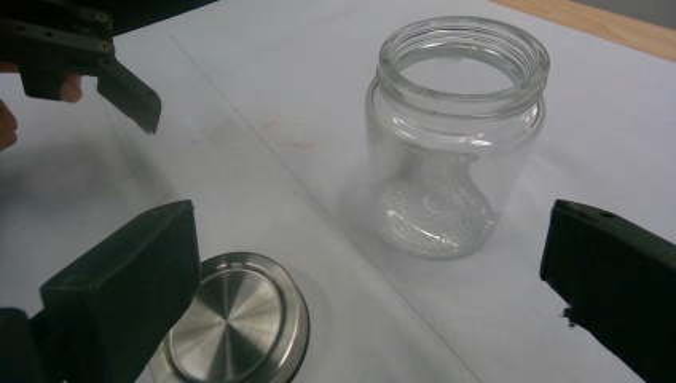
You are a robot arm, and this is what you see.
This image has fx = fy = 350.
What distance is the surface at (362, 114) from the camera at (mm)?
About 274 mm

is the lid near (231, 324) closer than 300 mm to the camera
Yes

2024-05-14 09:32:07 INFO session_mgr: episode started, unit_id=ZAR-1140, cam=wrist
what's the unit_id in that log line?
ZAR-1140

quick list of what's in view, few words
glass jar, silver lid, dark gripper jaws, fingers, white surface

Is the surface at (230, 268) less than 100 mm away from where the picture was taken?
No

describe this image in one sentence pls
An open, clear glass jar and a round silver lid sit on a white surface between dark gripper jaws, with another dark gripper-like tool and some fingers at the left edge.

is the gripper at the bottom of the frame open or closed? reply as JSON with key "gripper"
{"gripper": "open"}

